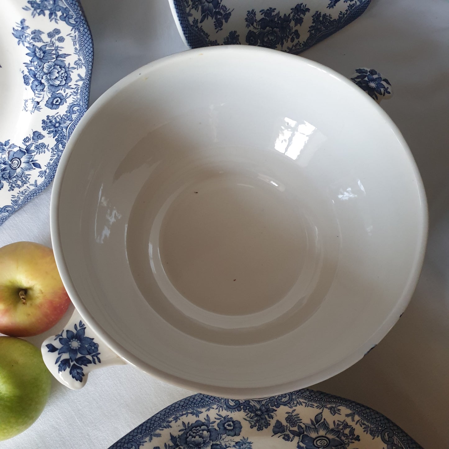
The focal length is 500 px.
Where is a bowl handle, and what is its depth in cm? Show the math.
Location: (76, 353)
Opposite edges: (42, 355), (114, 352)
Span in the image = sqrt((114 - 42)^2 + (355 - 352)^2) = 72 px
True span: about 4.1 cm
Distance = focal length * true span / span in the image = 500 * 4.1 / 72 = 28.5 cm
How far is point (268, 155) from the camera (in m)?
0.373
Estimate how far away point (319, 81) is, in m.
0.308
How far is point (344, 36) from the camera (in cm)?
37.3
